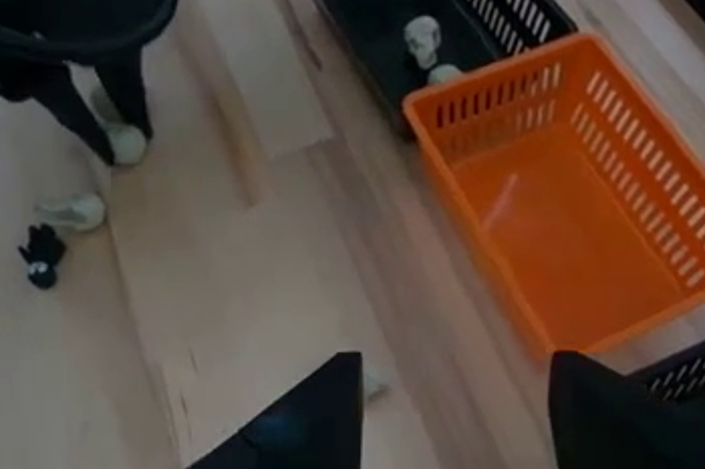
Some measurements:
Centering the tool tip on the orange basket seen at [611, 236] calls for a sideways translation of 0.109 meters to the right.
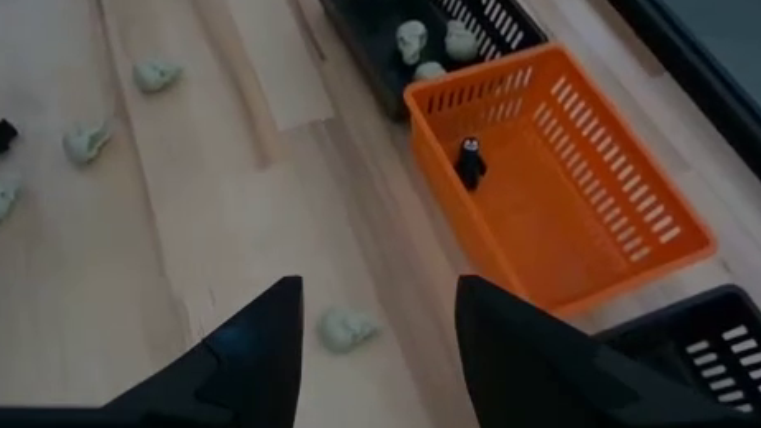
Centering the tool tip on the orange basket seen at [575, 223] calls for a sideways translation of 0.148 meters to the right.
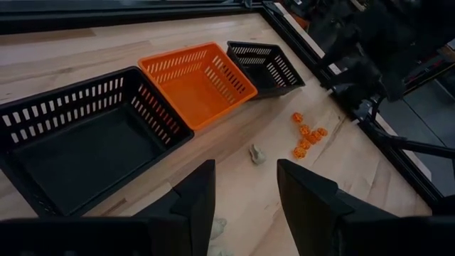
Centering the tool tip on the orange basket seen at [193, 73] calls for a sideways translation of 0.072 meters to the left.
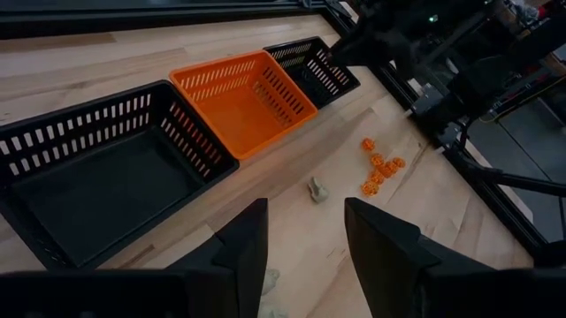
Centering the tool tip on the orange basket seen at [239, 88] calls for a sideways translation of 0.075 meters to the left.
